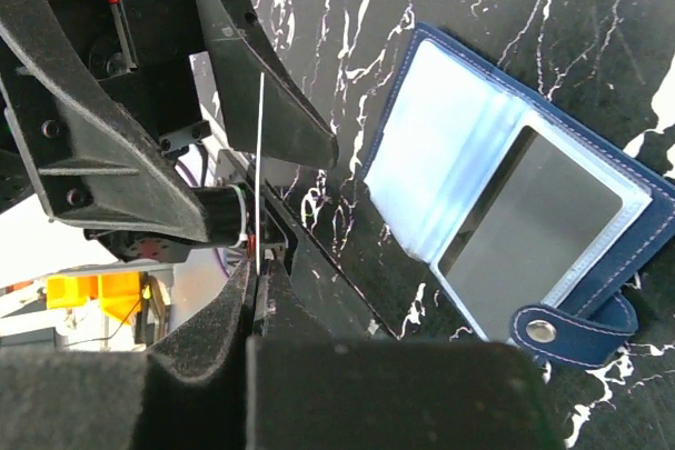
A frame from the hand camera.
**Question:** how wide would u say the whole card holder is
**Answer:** I'd put it at 9.9 cm.

